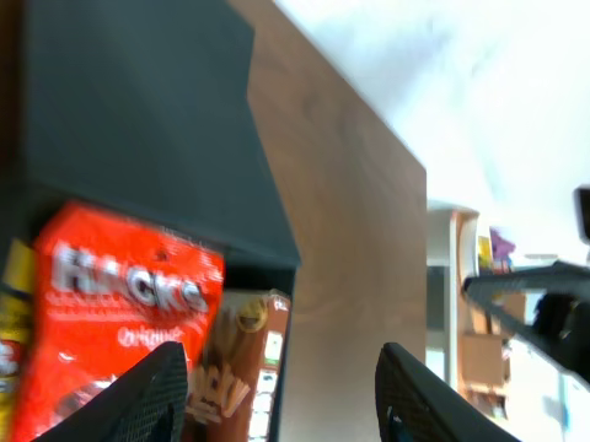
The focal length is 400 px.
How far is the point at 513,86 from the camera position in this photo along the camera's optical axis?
62.8 cm

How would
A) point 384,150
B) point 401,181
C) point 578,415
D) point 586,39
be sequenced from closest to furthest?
1. point 586,39
2. point 384,150
3. point 401,181
4. point 578,415

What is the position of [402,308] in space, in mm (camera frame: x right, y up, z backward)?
(205, -169, -774)

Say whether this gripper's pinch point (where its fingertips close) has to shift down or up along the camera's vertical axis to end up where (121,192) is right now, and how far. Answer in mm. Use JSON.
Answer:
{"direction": "up", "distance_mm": 47}

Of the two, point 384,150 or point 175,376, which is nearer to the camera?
point 175,376

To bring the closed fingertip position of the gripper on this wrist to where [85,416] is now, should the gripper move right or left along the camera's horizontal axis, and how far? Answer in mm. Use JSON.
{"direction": "left", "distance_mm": 27}

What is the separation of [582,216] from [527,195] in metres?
0.889

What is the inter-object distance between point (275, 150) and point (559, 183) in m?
0.859

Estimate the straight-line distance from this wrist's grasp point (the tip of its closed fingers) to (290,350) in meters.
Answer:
0.360

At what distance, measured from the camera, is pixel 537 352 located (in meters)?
0.270

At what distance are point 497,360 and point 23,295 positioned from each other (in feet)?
4.146

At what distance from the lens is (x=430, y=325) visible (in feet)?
3.900

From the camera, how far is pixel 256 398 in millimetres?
253

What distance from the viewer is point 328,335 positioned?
20.27 inches

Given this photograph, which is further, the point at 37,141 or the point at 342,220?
the point at 342,220

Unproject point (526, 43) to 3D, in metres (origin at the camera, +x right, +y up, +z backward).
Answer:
(0.306, 0.235, -0.536)

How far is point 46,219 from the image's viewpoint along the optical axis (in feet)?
0.528

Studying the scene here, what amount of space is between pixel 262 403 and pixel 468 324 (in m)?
1.152

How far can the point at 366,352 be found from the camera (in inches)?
24.13

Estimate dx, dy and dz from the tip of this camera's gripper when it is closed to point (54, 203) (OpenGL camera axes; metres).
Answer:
(-0.094, 0.041, -0.064)

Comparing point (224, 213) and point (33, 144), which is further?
point (224, 213)

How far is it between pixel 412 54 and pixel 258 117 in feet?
0.918

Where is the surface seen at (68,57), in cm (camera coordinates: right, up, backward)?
(-11.3, 8.2, -19.3)

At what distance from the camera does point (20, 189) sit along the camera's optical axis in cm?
15.0

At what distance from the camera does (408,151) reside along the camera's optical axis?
0.860m

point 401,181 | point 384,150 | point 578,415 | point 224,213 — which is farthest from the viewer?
point 578,415

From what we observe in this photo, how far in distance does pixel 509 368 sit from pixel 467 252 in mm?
358
